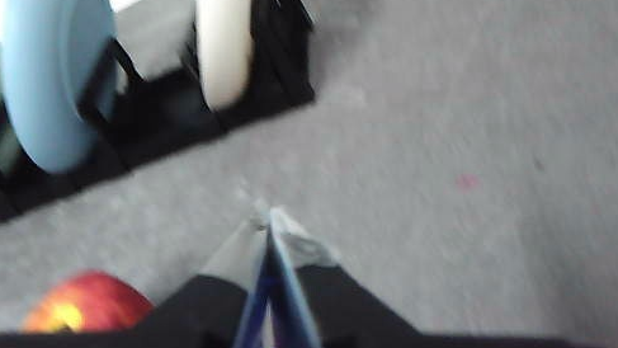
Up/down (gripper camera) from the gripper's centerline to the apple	down
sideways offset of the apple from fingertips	left: 3.7in
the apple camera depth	11.8in
